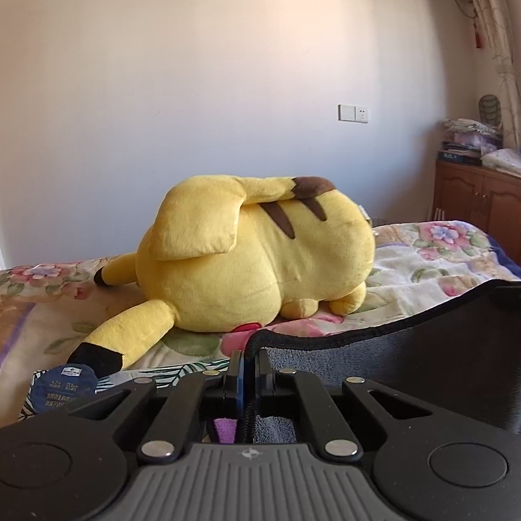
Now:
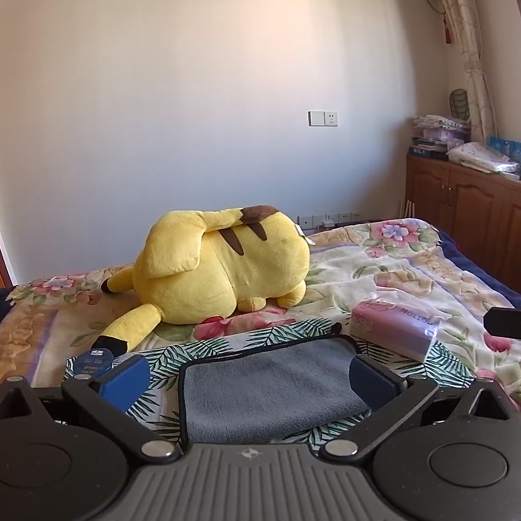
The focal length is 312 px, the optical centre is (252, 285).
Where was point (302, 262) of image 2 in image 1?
[368, 254]
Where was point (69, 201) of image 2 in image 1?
[69, 186]
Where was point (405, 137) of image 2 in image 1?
[434, 142]
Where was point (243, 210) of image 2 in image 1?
[295, 179]
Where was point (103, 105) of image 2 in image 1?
[115, 83]
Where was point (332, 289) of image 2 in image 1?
[396, 294]
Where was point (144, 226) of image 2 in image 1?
[151, 219]
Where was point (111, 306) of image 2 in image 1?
[105, 302]
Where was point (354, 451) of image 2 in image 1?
on the gripper
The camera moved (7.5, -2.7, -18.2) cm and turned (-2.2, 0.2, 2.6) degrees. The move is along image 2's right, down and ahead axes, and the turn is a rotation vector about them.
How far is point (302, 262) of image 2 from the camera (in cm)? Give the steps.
Same point in image 1: (368, 254)
Lens distortion: too large to triangulate
Estimated depth ≈ 65.6 cm
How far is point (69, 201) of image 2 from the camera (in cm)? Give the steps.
Same point in image 1: (69, 186)
Lens distortion: too large to triangulate
Estimated depth ≈ 138.9 cm
